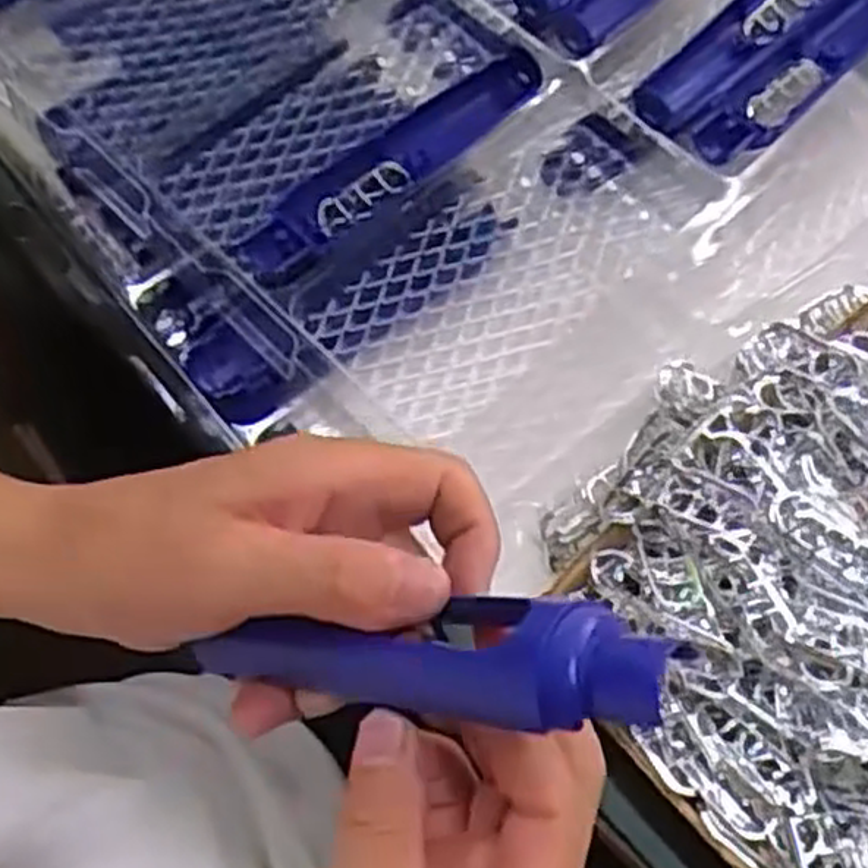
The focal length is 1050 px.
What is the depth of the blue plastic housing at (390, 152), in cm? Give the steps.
Endpoints: (249, 266), (531, 57)
Physical size: about 17.4 cm
Size in the image = sqrt((531 - 249)^2 + (266 - 57)^2) = 351 px
Distance from the camera = focal length * physical size / size in the image = 1050 * 17.4 / 351 = 52.1 cm
